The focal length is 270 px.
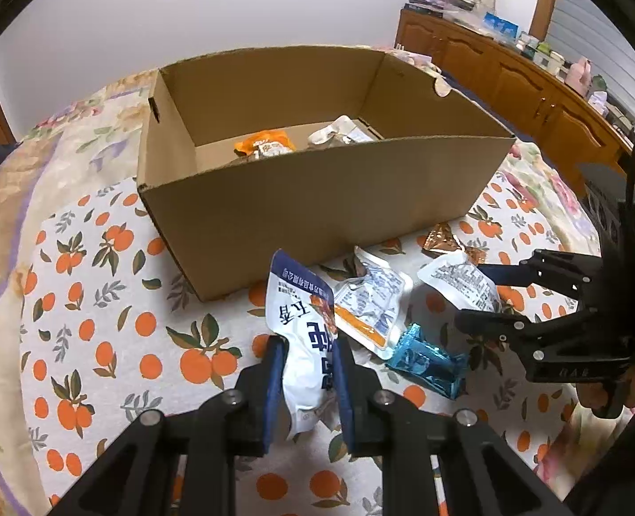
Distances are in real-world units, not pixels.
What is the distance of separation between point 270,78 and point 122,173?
0.844 ft

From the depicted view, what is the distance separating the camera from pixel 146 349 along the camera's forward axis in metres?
0.174

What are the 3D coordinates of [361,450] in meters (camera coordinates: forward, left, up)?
(0.064, -0.013, -0.055)

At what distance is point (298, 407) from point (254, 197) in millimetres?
102

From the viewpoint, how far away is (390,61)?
30.3 cm

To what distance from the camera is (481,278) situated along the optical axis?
18.5 centimetres

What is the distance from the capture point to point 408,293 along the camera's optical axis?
0.750 ft

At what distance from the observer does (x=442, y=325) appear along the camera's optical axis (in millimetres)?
214

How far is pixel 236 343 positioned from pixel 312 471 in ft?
0.357

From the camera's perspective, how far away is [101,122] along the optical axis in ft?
1.383

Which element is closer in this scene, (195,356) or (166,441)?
(166,441)

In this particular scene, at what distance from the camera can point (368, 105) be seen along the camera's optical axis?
368 millimetres

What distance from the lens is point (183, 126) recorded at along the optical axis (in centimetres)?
27.9

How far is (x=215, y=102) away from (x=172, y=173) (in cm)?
17.6

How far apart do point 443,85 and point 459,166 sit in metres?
0.796

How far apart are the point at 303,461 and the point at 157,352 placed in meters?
0.134

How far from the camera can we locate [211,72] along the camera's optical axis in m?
0.247

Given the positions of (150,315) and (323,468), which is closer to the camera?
(323,468)

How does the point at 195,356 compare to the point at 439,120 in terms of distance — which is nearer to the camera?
the point at 195,356

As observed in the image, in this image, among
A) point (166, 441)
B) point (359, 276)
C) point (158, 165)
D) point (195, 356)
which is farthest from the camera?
point (359, 276)

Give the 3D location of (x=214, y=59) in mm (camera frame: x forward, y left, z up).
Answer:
(235, 114, 230)

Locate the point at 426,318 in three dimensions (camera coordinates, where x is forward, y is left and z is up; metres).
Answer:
(0.217, -0.094, -0.051)

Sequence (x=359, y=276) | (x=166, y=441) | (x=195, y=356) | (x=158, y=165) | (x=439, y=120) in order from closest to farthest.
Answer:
(x=166, y=441), (x=158, y=165), (x=195, y=356), (x=359, y=276), (x=439, y=120)
